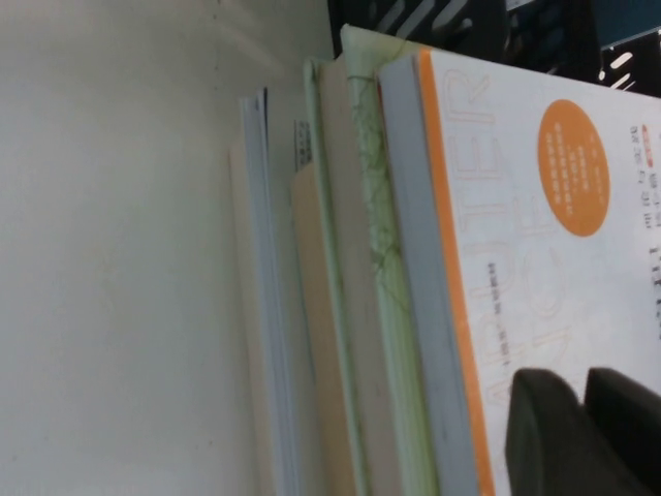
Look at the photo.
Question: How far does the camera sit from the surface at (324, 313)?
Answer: 9.5 in.

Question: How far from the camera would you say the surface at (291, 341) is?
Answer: 10.0 in.

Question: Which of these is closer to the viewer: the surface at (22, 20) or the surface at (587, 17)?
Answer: The surface at (22, 20).

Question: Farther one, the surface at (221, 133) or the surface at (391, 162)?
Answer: The surface at (221, 133).

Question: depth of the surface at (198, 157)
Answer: 11.6 in.

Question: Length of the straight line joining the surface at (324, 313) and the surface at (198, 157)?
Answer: 4.2 in.

